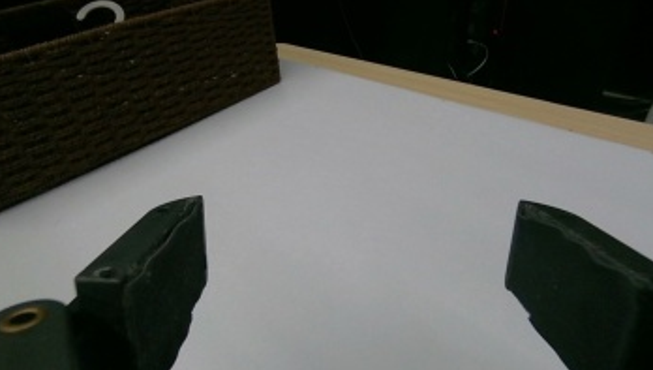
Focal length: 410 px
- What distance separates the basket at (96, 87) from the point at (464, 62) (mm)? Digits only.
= 1565
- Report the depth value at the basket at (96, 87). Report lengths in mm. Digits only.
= 378
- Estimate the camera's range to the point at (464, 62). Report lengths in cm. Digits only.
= 167.4
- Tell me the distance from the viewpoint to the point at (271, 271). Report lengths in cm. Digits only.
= 28.0
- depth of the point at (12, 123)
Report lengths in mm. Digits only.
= 340
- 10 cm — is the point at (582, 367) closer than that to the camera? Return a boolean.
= True
